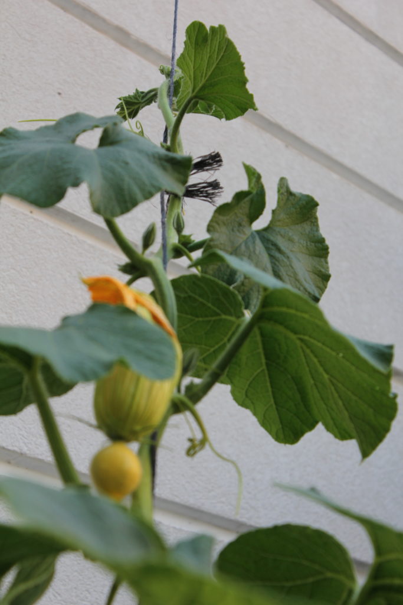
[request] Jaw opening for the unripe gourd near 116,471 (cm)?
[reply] 2.7 cm.
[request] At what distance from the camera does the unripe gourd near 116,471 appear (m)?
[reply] 0.506 m.
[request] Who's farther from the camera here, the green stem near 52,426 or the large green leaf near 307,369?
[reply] The large green leaf.
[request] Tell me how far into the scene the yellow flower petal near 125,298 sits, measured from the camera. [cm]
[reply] 56.0 cm.
